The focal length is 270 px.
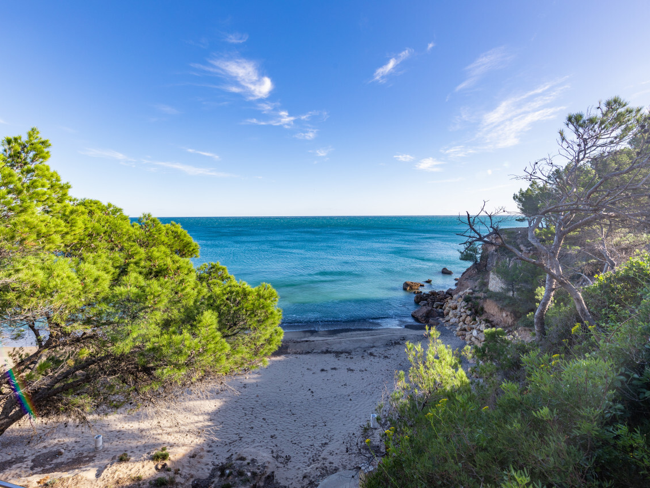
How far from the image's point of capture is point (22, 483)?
6128 mm

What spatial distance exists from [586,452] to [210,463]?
28.0 ft

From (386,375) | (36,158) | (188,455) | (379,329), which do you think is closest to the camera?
(36,158)

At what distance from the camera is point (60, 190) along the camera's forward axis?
4.90 metres

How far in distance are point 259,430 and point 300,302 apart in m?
14.8

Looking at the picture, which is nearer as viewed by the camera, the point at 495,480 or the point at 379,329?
the point at 495,480

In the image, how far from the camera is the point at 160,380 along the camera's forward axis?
5235mm

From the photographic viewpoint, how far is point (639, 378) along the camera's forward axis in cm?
279

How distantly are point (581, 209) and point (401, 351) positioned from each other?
1262cm

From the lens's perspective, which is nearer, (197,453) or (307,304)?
(197,453)

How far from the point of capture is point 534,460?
2690mm

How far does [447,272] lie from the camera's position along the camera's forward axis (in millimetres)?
35979

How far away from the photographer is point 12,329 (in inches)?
178

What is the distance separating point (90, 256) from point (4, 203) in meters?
1.38

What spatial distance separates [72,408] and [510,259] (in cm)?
2161

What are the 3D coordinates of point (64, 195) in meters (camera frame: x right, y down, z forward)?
(-4.91, -0.91, 4.97)

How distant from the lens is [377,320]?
2064 cm

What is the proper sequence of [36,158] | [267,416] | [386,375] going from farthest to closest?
[386,375] > [267,416] > [36,158]

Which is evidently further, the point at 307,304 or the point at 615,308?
the point at 307,304

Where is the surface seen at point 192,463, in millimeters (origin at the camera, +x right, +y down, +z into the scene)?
(-3626, 6006, 7300)

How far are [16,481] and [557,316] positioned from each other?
43.4ft

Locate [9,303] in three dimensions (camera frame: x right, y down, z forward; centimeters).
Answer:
(-480, 91, 398)

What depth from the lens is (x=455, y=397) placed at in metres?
4.58
